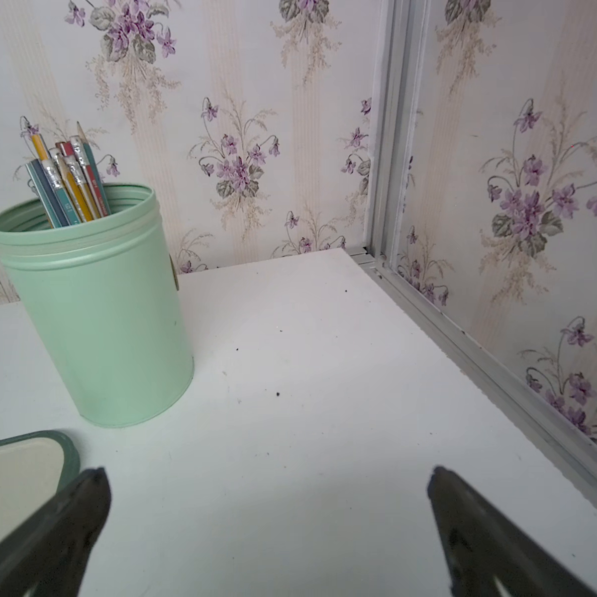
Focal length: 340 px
Operator: Determine the displacement, expressed in the gripper frame, that brings the fingertips to the pencils at (69, 180). Measure in mm. Leave out the unit. Positive means right and up and forward.
Robot: [-132, 52, 178]
Operator: How far apart sideways are the gripper tips and the cup at (95, 310), and in what direction? Measure in mm. Leave out the unit. Use signs: + is right.
Robot: -109
